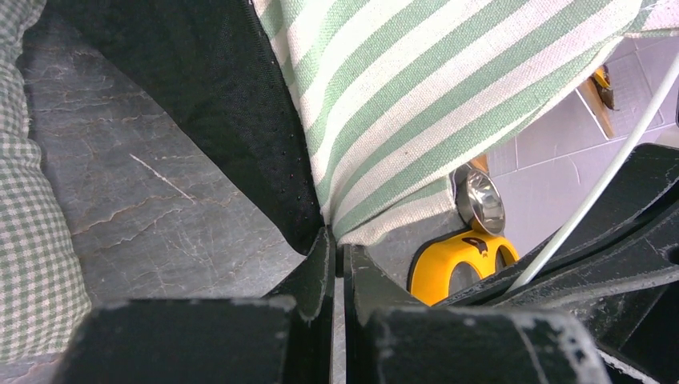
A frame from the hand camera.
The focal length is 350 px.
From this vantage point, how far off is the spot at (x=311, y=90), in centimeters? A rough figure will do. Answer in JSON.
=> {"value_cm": 12}
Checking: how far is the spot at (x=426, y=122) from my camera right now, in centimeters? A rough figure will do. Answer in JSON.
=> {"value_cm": 11}
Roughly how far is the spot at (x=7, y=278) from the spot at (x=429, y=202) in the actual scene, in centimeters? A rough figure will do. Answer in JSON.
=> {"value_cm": 23}
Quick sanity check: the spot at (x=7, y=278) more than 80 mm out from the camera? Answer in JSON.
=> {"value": true}
